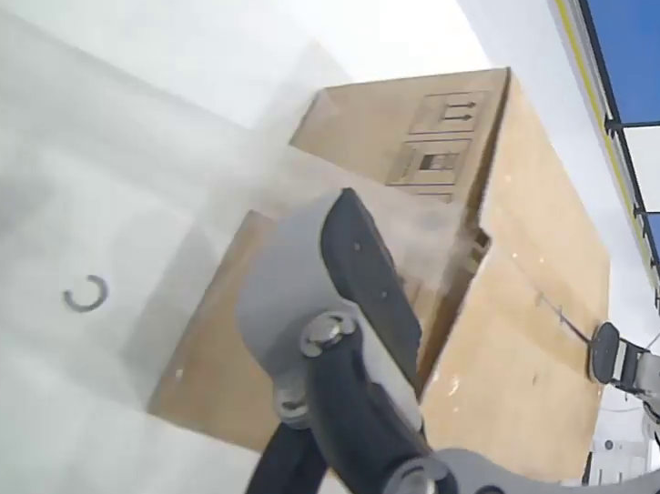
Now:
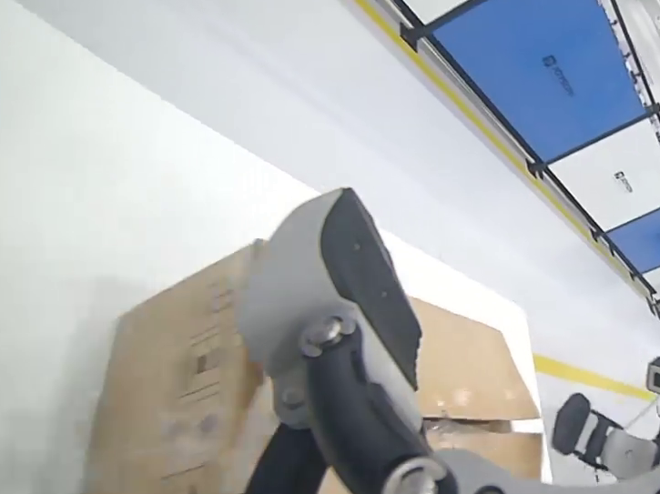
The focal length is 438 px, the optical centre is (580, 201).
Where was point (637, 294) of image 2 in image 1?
[649, 282]
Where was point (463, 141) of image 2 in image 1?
[557, 73]
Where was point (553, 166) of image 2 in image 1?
[628, 130]
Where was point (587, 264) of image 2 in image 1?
[618, 235]
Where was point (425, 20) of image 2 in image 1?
out of view
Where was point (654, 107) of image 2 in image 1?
out of view
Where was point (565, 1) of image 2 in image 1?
out of view
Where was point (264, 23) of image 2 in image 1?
out of view
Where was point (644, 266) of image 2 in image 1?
out of view
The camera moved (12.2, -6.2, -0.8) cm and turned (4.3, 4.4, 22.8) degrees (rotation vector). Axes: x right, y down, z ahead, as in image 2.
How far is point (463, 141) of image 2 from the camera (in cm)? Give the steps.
In image 1: (557, 73)
Lens distortion: small
With the camera's turn undone = (557, 73) rotated by (-4.3, -4.4, -22.8) degrees = (483, 131)
Shift in x = 483 - 463 = 20 px
Pixels from centre = 483 - 580 = -97 px
Depth = (focal length * move right - pixels from centre * move ahead) / shift = (438 * 12.2 - (-97) * (-0.8)) / 20 = (5343.6 - 77.6) / 20 = 5266 / 20 = 263.3 cm
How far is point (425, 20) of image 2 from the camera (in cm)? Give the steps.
In image 1: out of view, so can't triangulate
Depth: about 243.7 cm
